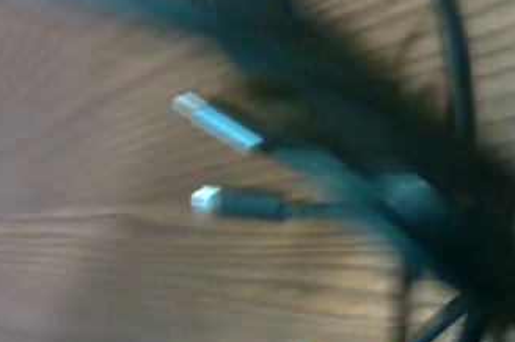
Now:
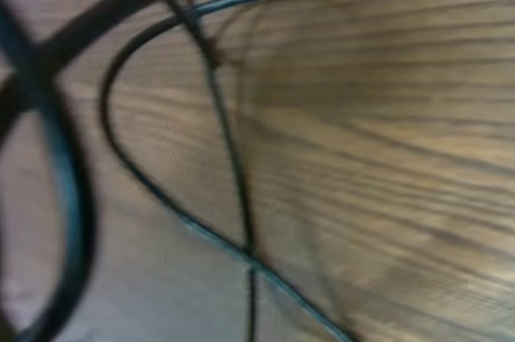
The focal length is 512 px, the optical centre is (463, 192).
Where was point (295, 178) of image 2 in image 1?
[177, 265]
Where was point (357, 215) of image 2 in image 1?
[231, 287]
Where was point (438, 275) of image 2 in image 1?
[305, 325]
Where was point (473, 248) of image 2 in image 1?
[329, 292]
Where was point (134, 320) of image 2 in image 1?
out of view
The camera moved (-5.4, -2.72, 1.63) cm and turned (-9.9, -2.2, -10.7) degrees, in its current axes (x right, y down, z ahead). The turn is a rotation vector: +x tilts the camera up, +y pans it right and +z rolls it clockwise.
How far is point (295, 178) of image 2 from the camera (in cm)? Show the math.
In image 1: (177, 265)
Lens distortion: small
Without the rotation = (177, 265) rotated by (9.9, 2.2, 10.7) degrees = (202, 125)
Shift in x = 202 - 295 = -93 px
Pixels from centre = 202 - 463 = -261 px
Depth = (focal length × move right - pixels from centre × move ahead) / shift = (512 × (-5.4) - (-261) × 1.63) / (-93) = (-2764.8 - (-425.43)) / (-93) = -2339.37 / (-93) = 25.2 cm
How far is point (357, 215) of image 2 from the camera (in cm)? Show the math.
In image 1: (231, 287)
Lens distortion: small
Without the rotation = (231, 287) rotated by (9.9, 2.2, 10.7) degrees = (251, 156)
Shift in x = 251 - 357 = -106 px
Pixels from centre = 251 - 463 = -212 px
Depth = (focal length × move right - pixels from centre × move ahead) / shift = (512 × (-5.4) - (-212) × 1.63) / (-106) = (-2764.8 - (-345.56)) / (-106) = -2419.24 / (-106) = 22.8 cm
